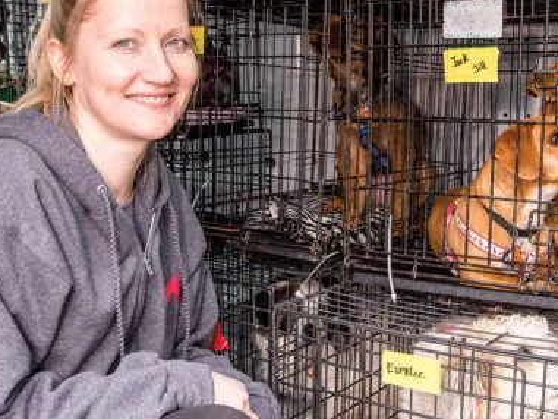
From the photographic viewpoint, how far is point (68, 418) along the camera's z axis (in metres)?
1.26

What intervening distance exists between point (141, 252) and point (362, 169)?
1283mm

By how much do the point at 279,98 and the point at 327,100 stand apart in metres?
1.02

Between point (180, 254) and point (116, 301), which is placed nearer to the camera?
point (116, 301)

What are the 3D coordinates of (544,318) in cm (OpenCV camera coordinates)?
(72, 30, 201)

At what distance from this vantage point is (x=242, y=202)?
118 inches

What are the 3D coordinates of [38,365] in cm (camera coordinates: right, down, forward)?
(-41, 27, 137)

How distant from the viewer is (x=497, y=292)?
204 cm

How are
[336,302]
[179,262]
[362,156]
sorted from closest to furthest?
[179,262] < [336,302] < [362,156]

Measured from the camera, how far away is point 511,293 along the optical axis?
79.5 inches

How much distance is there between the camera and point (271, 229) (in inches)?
103

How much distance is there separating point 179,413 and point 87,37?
0.75 meters

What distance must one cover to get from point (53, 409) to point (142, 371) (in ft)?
0.57

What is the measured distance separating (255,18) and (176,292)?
134 centimetres

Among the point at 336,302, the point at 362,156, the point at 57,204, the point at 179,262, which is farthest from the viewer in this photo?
the point at 362,156

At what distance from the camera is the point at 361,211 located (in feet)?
8.01

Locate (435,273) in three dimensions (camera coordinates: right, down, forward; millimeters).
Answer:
(498, 203, 2388)

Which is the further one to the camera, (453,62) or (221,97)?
(221,97)

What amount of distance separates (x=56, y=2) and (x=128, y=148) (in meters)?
0.33

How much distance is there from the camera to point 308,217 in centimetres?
251

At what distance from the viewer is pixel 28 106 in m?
1.58

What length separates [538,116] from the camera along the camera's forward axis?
2273 millimetres

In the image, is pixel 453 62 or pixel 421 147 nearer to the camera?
pixel 453 62
